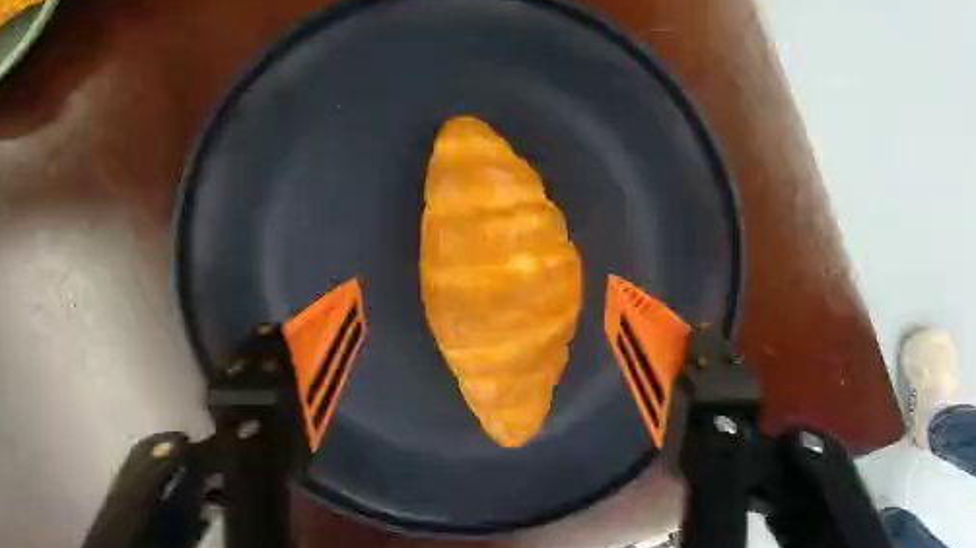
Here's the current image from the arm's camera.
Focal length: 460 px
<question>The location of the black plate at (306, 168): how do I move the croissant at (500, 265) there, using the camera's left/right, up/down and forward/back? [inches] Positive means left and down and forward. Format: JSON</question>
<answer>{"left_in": 3.5, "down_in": -1.6, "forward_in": 1.6}</answer>
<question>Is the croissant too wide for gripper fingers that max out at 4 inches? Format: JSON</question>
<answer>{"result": false}</answer>
